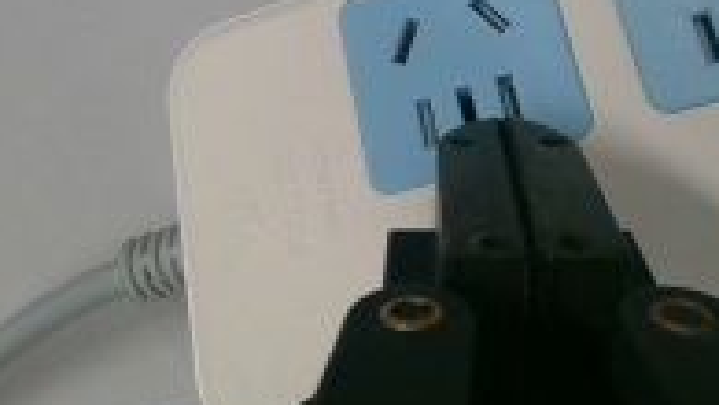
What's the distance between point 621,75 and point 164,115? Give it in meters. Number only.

0.100

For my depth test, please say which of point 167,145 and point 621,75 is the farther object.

point 167,145

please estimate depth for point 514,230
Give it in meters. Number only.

0.076

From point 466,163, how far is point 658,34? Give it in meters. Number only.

0.043

